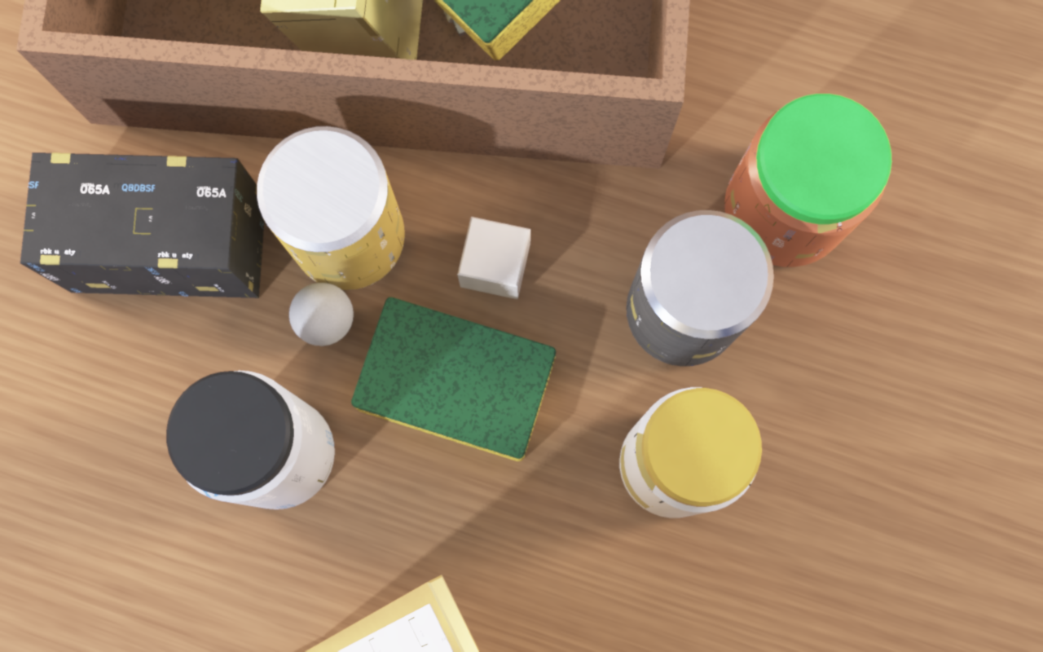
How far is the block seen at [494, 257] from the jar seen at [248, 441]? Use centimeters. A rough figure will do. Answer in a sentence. Measured in 3D, the distance from the block seen at [494, 257] to the jar seen at [248, 441] is 20 cm.
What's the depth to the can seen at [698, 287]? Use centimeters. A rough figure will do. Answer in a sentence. In camera coordinates, the can seen at [698, 287] has a depth of 67 cm.
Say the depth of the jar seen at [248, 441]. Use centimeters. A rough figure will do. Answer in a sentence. Relative to the camera, the jar seen at [248, 441] sits at a depth of 62 cm.
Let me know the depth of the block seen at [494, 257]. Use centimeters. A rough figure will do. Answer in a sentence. The depth of the block seen at [494, 257] is 75 cm.
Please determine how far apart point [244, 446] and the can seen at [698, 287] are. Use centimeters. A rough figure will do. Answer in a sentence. The Euclidean distance from point [244, 446] to the can seen at [698, 287] measures 26 cm.
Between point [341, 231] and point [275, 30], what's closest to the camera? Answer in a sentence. Comparing point [341, 231] with point [275, 30], the nearer to the camera is point [341, 231].
